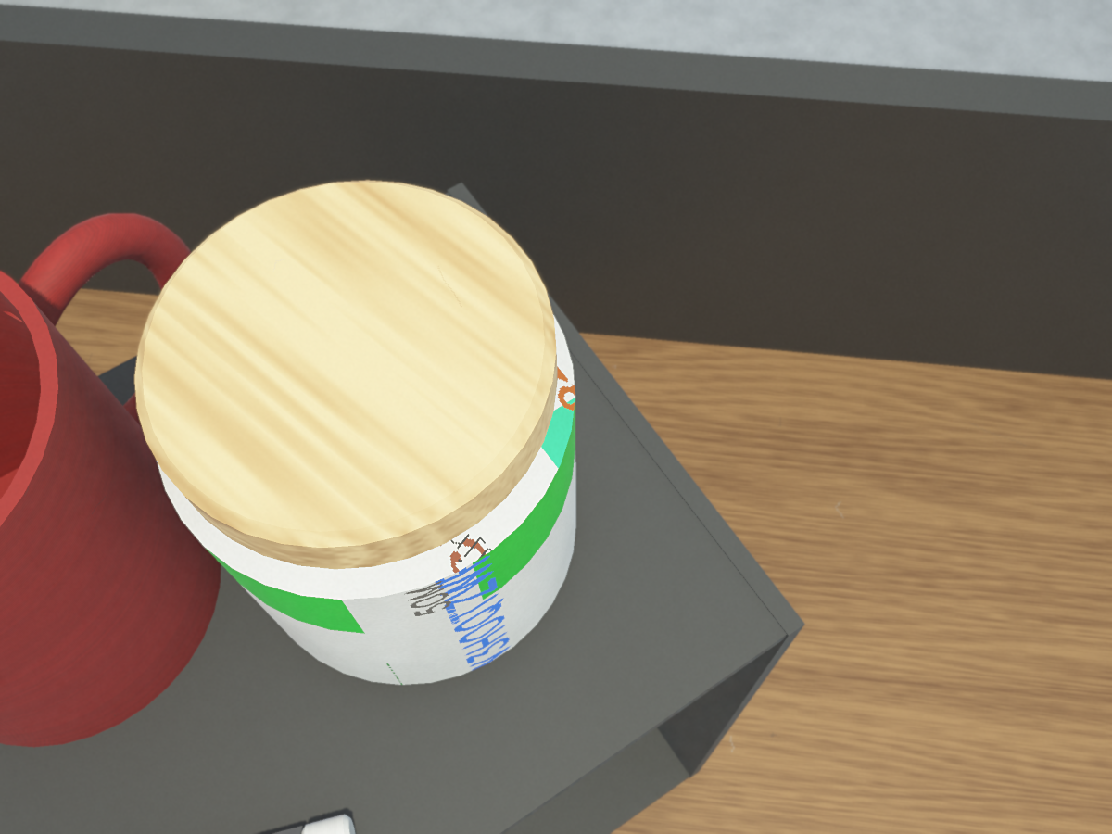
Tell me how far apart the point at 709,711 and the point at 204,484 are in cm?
24.8

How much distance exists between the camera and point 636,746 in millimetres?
484

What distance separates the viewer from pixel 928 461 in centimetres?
54.9

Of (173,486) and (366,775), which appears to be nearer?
(173,486)

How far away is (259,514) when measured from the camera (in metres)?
0.17

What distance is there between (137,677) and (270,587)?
0.07m

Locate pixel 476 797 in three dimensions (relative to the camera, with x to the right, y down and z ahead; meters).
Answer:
(-0.018, 0.086, 0.240)

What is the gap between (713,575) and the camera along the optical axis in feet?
0.86

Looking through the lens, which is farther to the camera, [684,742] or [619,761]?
[619,761]

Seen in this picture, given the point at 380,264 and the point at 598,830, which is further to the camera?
the point at 598,830

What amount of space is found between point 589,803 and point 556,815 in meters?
0.02

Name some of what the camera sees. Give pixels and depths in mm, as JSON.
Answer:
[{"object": "jar", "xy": [369, 424], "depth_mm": 177}]

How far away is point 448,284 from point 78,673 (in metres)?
0.11

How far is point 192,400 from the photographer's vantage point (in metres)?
0.18

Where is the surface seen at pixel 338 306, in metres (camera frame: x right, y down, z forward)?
(-0.038, -0.020, 0.187)

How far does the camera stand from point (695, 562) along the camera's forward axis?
10.38 inches

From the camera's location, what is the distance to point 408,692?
251mm

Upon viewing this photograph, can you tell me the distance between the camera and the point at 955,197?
451 mm
